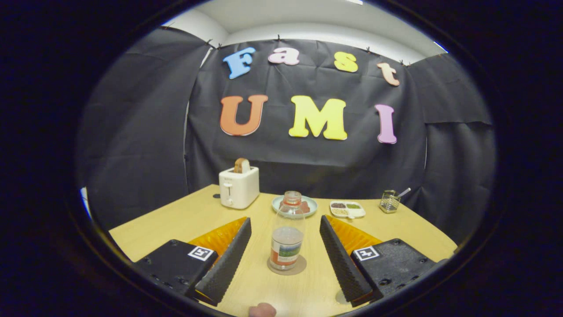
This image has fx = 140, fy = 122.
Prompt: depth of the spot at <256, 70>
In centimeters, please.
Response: Measured from the camera, the spot at <256, 70> is 69 centimeters away.

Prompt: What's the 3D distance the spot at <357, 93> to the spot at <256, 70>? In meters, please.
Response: The segment joining the spot at <357, 93> and the spot at <256, 70> has a length of 0.63 meters.

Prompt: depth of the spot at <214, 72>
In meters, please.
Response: The z-distance from the camera to the spot at <214, 72> is 0.70 meters.

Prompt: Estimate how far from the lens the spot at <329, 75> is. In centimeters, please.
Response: Looking through the camera, the spot at <329, 75> is about 66 centimeters away.

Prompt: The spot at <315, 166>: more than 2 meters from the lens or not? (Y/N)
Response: N

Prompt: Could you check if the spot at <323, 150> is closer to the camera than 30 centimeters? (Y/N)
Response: N

